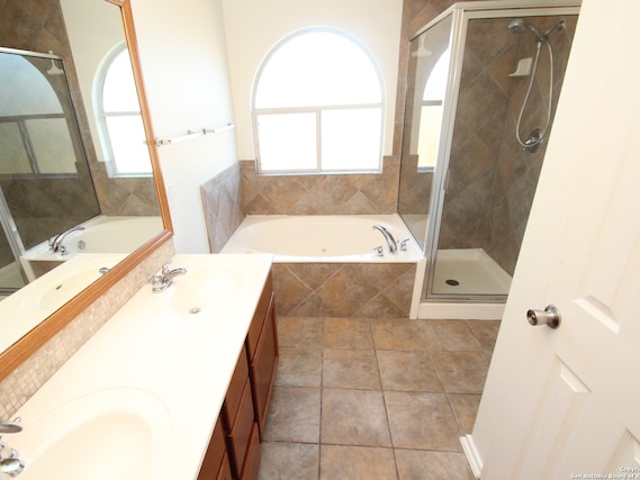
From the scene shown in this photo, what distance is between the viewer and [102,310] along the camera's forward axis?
1161 millimetres

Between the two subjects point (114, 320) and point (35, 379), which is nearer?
point (35, 379)

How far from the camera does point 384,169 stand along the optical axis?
320cm

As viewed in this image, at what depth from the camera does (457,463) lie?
1.53m

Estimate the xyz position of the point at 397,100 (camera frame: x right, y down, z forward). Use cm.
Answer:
(68, -124, 298)

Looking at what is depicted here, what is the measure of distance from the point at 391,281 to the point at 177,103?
1.81 metres

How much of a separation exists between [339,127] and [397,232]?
115 centimetres

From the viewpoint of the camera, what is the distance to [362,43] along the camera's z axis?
2825 mm

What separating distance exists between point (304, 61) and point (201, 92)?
1.14 meters

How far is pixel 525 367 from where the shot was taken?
1070mm

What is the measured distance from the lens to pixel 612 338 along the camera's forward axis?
75 centimetres

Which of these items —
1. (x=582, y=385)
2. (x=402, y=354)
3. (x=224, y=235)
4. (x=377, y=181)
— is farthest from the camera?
(x=377, y=181)

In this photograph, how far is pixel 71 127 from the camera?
1079mm

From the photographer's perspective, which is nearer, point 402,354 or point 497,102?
point 402,354

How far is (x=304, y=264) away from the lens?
241 cm

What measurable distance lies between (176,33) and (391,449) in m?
2.49

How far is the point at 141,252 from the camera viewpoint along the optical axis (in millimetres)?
1409

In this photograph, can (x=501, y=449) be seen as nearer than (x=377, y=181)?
Yes

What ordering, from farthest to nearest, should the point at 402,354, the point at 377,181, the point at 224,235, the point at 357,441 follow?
the point at 377,181, the point at 224,235, the point at 402,354, the point at 357,441

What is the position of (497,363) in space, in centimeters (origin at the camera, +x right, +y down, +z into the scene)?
(69, 48, 132)

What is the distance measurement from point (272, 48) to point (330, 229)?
5.56ft

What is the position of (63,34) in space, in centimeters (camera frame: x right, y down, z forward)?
(-84, -67, 105)

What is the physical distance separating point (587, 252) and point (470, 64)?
2215mm
